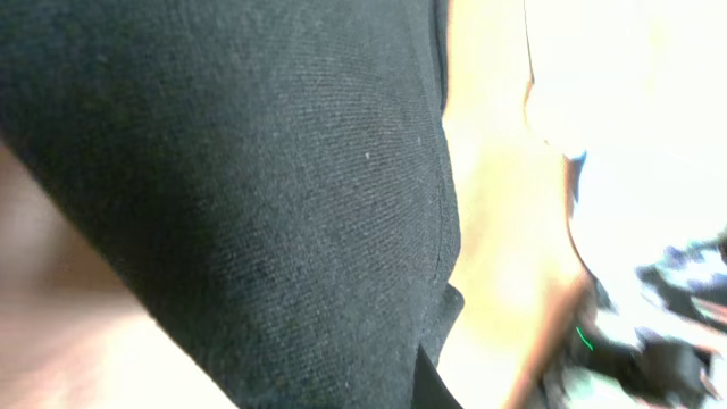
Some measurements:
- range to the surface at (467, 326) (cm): 38.2
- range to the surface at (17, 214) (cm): 16.2
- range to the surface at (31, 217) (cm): 16.5
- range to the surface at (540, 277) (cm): 48.4
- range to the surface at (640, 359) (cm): 45.8
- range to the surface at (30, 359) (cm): 16.5
